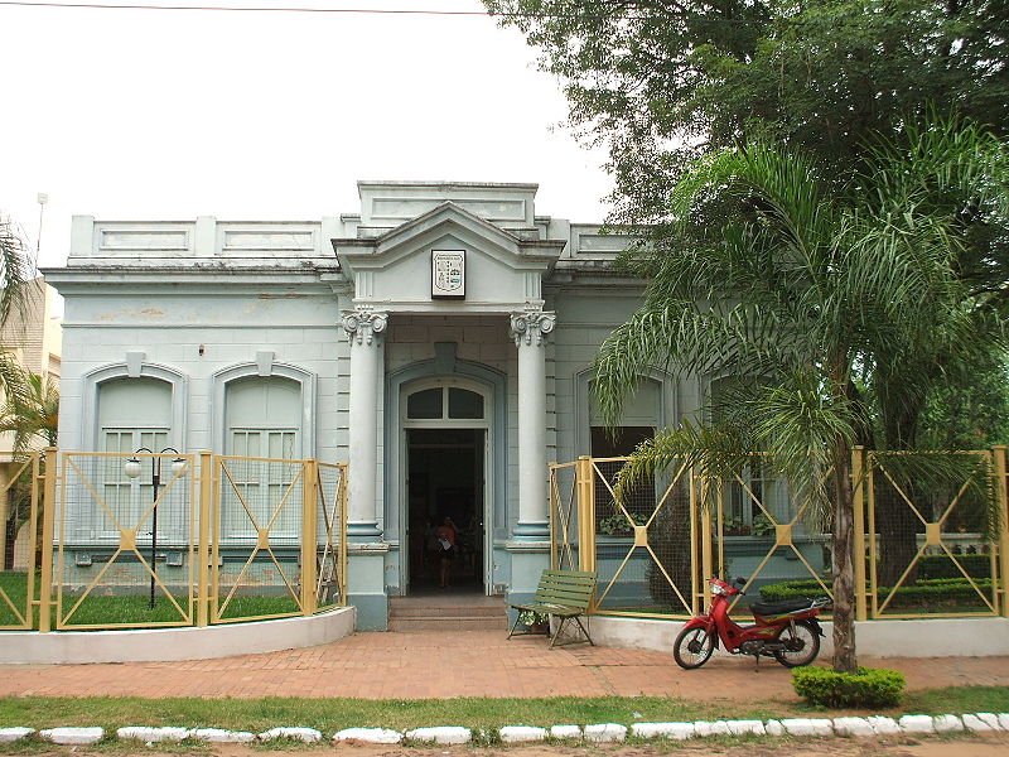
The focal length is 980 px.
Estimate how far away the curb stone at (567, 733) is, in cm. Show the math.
Edges: (549, 732), (581, 732)
Real size ~ 27.0 cm
Size in pixels = 581 - 549 = 32 px
Depth = focal length * real size / size in pixels = 980 * 27.0 / 32 = 826.9 cm
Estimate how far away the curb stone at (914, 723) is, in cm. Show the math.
Edges: (899, 723), (933, 723)
Real size ~ 29.9 cm
Size in pixels = 933 - 899 = 34 px
Depth = focal length * real size / size in pixels = 980 * 29.9 / 34 = 861.8 cm
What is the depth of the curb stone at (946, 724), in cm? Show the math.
Edges: (933, 724), (962, 723)
Real size ~ 25.8 cm
Size in pixels = sqrt((962 - 933)**2 + (724 - 723)**2) = 29 px
Depth = focal length * real size / size in pixels = 980 * 25.8 / 29 = 871.9 cm
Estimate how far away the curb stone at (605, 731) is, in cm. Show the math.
Edges: (583, 733), (626, 732)
Real size ~ 36.5 cm
Size in pixels = sqrt((626 - 583)**2 + (733 - 732)**2) = 43 px
Depth = focal length * real size / size in pixels = 980 * 36.5 / 43 = 831.9 cm
